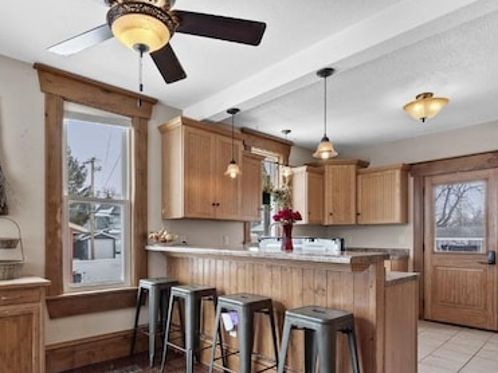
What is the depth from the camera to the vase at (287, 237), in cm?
284.8
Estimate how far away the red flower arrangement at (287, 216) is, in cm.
279.9
